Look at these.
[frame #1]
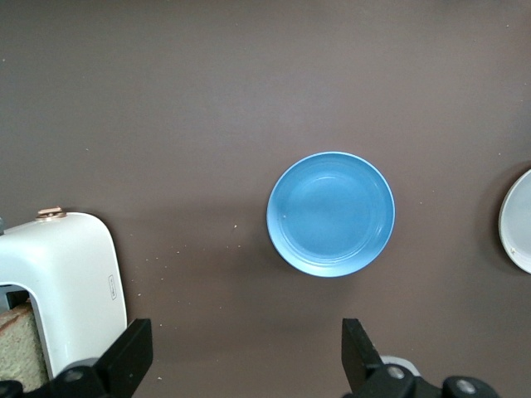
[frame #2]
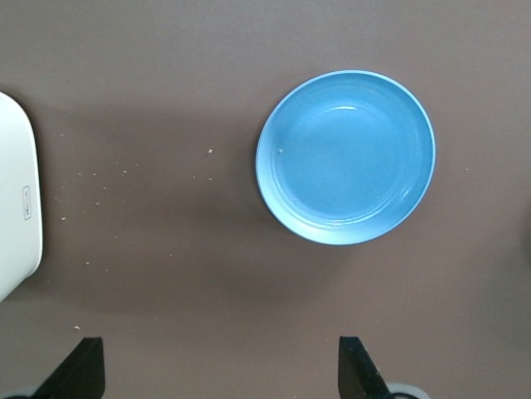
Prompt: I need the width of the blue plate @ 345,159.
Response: ~19.7 cm

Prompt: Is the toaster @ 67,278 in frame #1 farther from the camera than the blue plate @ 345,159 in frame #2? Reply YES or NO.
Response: NO

